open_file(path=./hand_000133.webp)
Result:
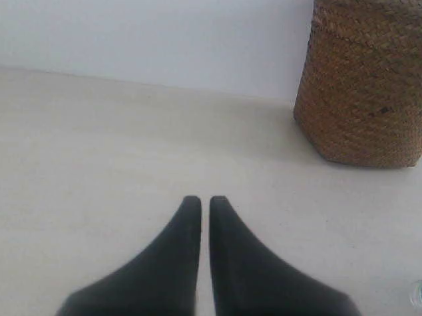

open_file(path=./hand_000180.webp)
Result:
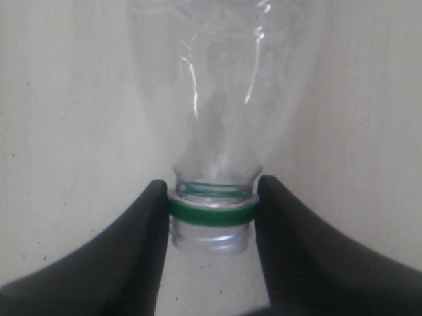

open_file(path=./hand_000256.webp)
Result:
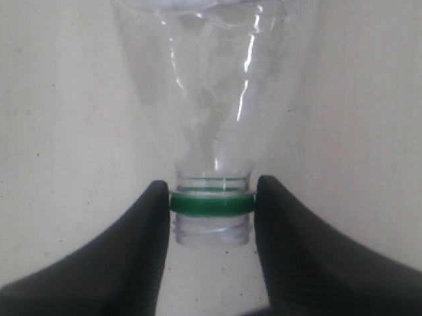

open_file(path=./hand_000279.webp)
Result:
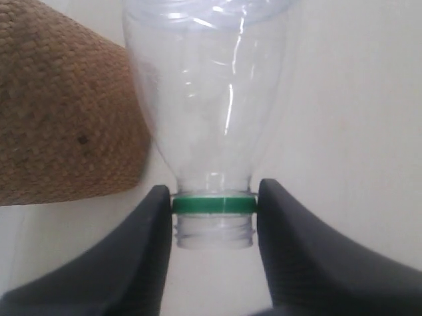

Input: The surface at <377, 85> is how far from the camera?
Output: Its depth is about 0.289 metres.
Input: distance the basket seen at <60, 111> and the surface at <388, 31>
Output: 0.295 metres
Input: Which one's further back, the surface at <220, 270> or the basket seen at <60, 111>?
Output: The surface at <220, 270> lies farther out.
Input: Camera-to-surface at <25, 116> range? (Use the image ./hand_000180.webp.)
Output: Roughly 0.184 metres from the viewpoint.
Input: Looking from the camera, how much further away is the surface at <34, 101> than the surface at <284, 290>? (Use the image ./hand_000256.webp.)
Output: Estimated 0.093 metres.
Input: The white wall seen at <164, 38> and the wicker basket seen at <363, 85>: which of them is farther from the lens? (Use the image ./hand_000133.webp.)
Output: The farther one is the white wall.
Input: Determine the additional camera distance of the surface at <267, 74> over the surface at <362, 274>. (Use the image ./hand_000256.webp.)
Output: My estimate is 0.084 metres.
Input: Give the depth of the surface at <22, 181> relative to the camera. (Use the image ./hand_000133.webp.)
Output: Roughly 0.378 metres.
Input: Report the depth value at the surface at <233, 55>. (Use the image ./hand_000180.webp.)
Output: The camera is 0.159 metres from the surface at <233, 55>.
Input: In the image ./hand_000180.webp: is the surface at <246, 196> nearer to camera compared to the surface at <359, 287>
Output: Nope
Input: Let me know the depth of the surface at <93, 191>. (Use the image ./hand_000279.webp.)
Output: It's about 0.355 metres away.
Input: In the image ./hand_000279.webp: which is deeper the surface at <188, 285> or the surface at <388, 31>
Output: Looks like the surface at <188, 285>.
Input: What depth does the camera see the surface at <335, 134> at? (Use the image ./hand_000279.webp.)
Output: Estimated at 0.299 metres.
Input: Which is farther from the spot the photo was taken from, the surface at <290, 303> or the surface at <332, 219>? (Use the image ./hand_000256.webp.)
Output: The surface at <332, 219> is the farther one.
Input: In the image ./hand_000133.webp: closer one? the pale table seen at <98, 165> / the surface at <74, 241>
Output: The surface at <74, 241> sits closer.
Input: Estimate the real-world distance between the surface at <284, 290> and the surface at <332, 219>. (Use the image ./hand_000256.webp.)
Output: I get 0.058 metres.
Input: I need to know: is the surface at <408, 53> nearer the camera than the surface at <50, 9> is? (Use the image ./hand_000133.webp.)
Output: Yep
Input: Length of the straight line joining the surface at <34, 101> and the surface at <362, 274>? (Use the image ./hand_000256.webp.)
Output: Straight line: 0.189 metres.
